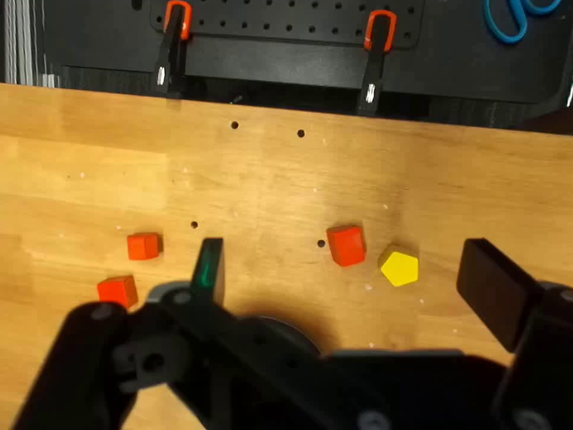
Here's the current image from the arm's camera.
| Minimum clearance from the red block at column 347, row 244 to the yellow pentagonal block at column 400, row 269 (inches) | 0.8 inches |
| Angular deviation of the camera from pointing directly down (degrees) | 12° |
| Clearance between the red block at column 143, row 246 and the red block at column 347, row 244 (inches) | 8.1 inches |
